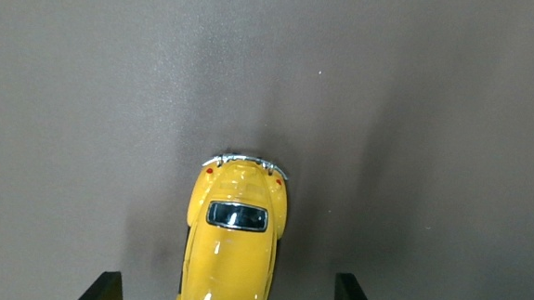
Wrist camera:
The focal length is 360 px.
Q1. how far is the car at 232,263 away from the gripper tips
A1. 1.7 cm

